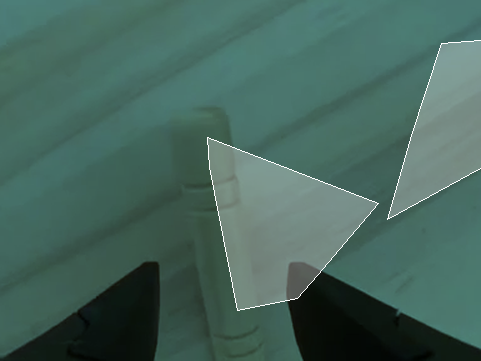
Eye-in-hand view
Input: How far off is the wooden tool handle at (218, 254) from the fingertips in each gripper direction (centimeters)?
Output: 0.2 left, 0.2 up, 1.3 forward
